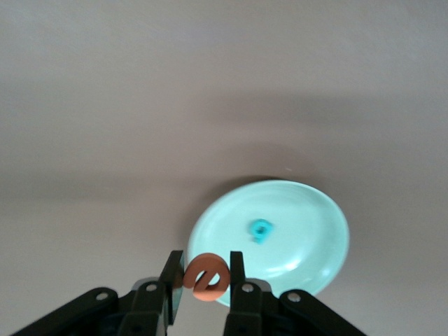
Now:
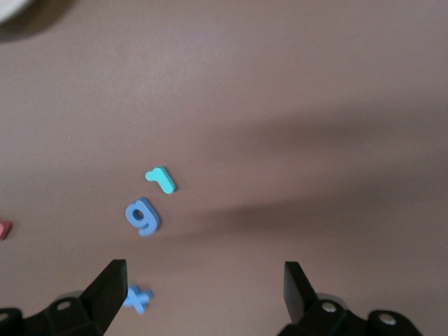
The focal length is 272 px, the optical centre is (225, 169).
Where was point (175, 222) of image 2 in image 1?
out of view
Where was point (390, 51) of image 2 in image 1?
[120, 132]
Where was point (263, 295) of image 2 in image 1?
[34, 277]
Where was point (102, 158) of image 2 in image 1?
out of view
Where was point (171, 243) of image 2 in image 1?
out of view
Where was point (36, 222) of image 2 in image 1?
out of view
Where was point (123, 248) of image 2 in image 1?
out of view
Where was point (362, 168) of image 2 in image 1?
[103, 203]
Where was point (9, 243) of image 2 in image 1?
out of view
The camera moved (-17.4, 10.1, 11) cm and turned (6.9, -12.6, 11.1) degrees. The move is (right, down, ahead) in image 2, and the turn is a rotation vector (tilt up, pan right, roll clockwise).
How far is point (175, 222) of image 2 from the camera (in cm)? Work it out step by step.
In image 1: out of view, so can't triangulate
Depth by eye ≈ 25.2 cm
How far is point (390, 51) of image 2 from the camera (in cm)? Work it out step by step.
In image 1: (120, 132)
Lens distortion: small
Without the rotation = (120, 132) rotated by (-6.9, 12.6, -11.1) degrees = (183, 180)
Disparity in x = 183 − 390 = -207 px
Pixels from centre = 183 − 225 = -42 px
Depth = (focal length × move right − pixels from centre × move ahead) / disparity = (272 × (-17.4) − (-42) × 11) / (-207) = (-4732.8 − (-462)) / (-207) = -4270.8 / (-207) = 20.6 cm
